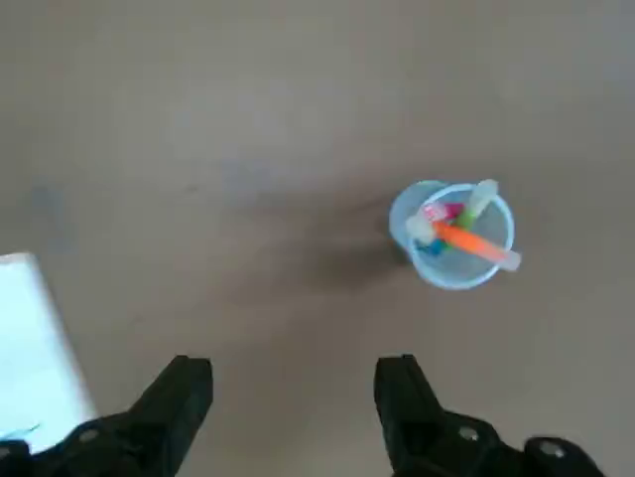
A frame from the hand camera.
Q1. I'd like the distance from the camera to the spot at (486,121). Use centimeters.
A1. About 39.1 cm from the camera.

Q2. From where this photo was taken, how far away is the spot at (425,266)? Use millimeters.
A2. About 333 mm from the camera.

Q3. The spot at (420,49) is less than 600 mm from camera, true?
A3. yes

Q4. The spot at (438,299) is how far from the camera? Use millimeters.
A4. Roughly 435 mm.

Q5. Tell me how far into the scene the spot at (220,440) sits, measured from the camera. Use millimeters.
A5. Roughly 463 mm.

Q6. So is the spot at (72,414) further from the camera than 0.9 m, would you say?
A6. no

